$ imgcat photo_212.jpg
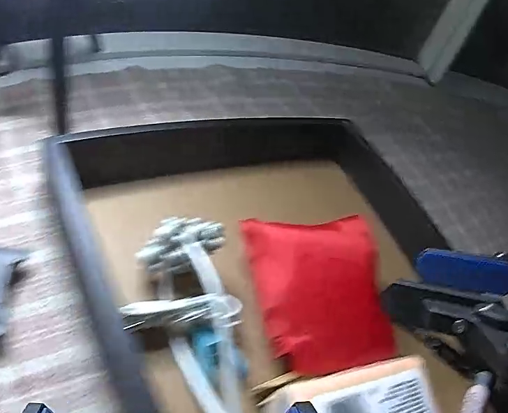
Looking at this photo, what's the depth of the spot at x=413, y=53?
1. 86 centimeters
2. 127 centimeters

1.

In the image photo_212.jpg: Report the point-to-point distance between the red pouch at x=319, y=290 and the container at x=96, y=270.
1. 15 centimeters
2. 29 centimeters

1.

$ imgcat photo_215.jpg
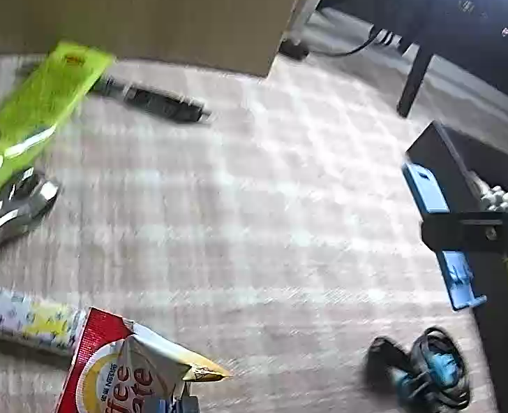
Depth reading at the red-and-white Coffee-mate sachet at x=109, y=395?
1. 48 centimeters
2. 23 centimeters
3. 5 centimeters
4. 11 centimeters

4.

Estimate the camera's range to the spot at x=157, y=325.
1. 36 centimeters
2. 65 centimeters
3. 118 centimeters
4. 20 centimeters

4.

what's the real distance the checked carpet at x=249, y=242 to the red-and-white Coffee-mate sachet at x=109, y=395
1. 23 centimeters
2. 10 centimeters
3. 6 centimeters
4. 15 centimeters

4.

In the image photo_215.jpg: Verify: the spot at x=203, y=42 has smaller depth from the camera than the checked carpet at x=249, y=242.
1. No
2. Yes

1.

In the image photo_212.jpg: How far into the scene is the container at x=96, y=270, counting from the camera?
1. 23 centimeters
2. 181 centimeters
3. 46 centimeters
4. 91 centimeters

1.

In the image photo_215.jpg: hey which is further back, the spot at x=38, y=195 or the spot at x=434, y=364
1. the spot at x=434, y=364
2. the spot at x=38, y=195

1.

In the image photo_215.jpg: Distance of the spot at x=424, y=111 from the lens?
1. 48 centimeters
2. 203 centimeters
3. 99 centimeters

1.

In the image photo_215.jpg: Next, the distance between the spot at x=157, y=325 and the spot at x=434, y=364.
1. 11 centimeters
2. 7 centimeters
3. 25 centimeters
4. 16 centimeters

4.

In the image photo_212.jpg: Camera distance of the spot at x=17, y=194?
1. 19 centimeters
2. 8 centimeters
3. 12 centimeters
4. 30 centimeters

4.

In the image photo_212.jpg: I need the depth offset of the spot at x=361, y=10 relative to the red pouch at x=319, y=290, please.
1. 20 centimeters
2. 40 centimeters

2.

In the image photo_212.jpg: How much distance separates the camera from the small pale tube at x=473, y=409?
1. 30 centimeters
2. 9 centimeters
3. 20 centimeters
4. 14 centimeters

1.

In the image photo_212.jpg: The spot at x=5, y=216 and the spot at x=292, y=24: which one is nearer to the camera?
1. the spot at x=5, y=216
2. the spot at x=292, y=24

1.

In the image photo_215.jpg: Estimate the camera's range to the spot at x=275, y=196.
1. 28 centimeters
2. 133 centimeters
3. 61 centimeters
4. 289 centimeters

1.

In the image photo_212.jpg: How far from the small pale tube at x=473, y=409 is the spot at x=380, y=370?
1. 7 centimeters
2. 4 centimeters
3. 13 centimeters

3.

